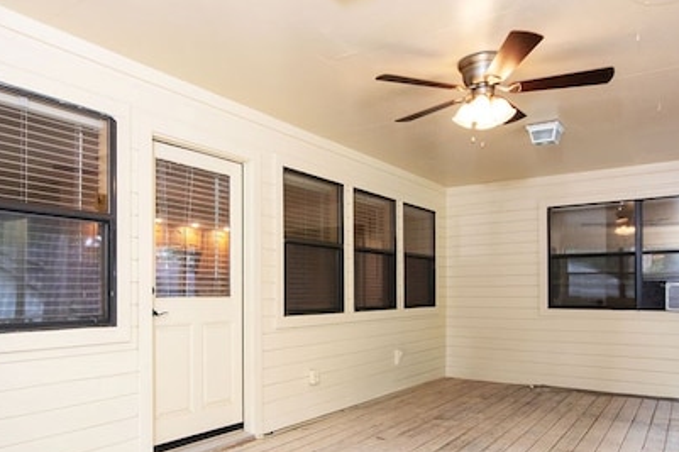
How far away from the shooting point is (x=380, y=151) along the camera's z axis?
5431 millimetres

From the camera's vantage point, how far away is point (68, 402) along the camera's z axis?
2.74 meters

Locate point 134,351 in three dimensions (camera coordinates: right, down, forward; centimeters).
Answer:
(-126, 77, 311)

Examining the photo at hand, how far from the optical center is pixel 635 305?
5.97 metres

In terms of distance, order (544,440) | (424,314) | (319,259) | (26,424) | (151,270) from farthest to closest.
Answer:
(424,314), (319,259), (544,440), (151,270), (26,424)

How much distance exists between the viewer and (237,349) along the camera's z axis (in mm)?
4015

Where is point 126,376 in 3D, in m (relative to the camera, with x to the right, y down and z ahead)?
(-1.29, 0.91, 3.04)

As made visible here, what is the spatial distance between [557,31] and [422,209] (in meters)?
3.79

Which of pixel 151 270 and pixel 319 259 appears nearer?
pixel 151 270

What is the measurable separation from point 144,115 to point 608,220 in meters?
5.21

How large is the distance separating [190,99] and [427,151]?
8.53 feet

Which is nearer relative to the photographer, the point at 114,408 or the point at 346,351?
the point at 114,408

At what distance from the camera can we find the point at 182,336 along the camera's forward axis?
11.9 feet

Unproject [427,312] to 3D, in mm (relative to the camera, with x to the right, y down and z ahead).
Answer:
(1080, 1092, 6615)

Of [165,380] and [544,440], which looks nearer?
[165,380]

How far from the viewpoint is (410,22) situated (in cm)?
286

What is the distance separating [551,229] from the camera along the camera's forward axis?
6534mm

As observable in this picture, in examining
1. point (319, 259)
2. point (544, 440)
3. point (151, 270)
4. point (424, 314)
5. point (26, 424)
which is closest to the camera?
point (26, 424)

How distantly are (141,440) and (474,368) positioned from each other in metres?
4.78

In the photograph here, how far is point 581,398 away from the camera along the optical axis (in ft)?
18.8

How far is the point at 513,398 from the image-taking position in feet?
18.5

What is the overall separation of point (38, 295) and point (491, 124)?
2849mm

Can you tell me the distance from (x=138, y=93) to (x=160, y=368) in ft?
5.88
